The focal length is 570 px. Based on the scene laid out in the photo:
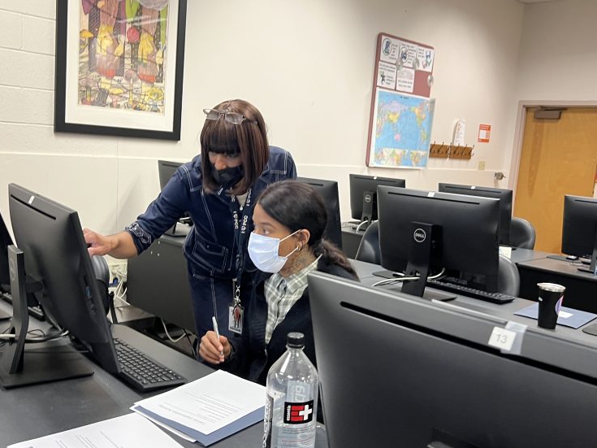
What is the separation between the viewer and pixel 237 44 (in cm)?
380

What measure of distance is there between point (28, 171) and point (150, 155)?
75cm

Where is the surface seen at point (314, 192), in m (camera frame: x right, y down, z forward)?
(0.05, -0.10, 1.73)

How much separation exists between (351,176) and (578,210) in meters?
1.58

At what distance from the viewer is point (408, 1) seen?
16.6 ft

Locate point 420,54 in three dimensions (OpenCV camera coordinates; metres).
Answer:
(1.11, -1.54, 5.28)

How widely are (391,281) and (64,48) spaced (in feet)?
6.73

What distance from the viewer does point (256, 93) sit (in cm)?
399

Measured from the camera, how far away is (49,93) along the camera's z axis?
9.68 feet

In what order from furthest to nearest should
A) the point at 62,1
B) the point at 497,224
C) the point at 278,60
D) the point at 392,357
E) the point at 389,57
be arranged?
the point at 389,57, the point at 278,60, the point at 62,1, the point at 497,224, the point at 392,357

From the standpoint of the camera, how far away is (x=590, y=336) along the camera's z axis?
2.02m

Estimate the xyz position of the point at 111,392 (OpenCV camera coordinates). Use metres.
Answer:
(-0.43, 0.39, 1.31)

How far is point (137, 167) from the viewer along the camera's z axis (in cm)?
337

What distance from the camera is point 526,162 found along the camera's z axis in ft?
22.5

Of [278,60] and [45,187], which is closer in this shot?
[45,187]

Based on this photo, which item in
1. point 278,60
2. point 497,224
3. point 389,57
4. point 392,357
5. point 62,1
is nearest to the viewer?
point 392,357

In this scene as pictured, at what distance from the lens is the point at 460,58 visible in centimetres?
577

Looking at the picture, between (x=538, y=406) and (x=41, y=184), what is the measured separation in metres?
2.91

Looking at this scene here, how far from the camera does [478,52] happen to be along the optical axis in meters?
6.00

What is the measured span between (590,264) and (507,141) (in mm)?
3867

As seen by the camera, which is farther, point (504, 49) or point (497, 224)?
point (504, 49)

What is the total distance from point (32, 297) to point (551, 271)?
2.65 m

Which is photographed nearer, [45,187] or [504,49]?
[45,187]
